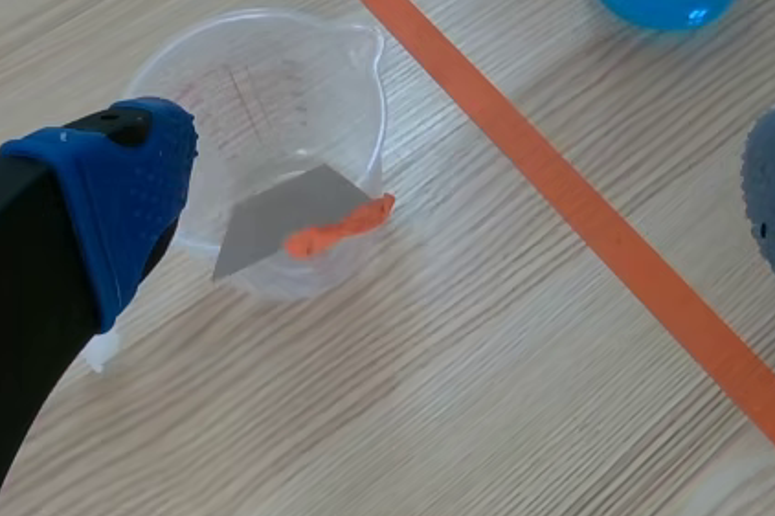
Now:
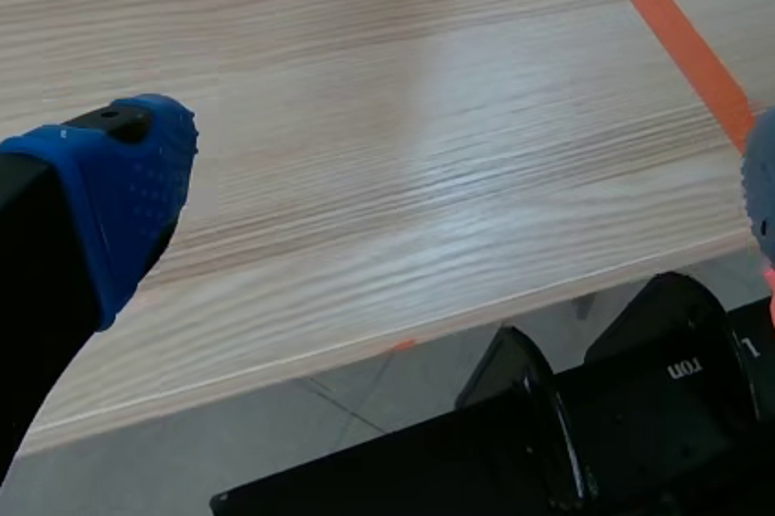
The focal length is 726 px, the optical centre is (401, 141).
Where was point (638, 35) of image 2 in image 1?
[613, 298]
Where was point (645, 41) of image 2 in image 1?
[623, 303]
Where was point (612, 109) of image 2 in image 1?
[617, 420]
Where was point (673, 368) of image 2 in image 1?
hidden
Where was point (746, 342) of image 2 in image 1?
hidden
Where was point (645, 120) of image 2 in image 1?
[655, 422]
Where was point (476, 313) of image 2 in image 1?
out of view
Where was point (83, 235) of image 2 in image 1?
on the gripper
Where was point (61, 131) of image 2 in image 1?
on the gripper
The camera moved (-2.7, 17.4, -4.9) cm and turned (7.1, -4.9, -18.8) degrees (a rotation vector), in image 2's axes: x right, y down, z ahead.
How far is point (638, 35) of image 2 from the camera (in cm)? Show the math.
In image 1: (613, 298)
Lens distortion: small
With the camera's turn undone = (613, 298) rotated by (-7.1, 4.9, 18.8) degrees = (609, 475)
Parallax in y = 475 - 35 = 440 px
Pixels from centre = 475 - 141 = 334 px
Depth = (focal length * move down - pixels from centre * move ahead) / parallax = (726 * 17.4 - 334 * (-4.9)) / 440 = (12632.4 - (-1636.6)) / 440 = 14269 / 440 = 32.4 cm
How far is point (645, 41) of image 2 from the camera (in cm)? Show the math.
In image 1: (623, 303)
Lens distortion: small
With the camera's turn undone = (623, 303) rotated by (-7.1, 4.9, 18.8) degrees = (618, 484)
Parallax in y = 484 - 41 = 443 px
Pixels from centre = 484 - 141 = 343 px
Depth = (focal length * move down - pixels from centre * move ahead) / parallax = (726 * 17.4 - 343 * (-4.9)) / 443 = (12632.4 - (-1680.7)) / 443 = 14313.1 / 443 = 32.3 cm
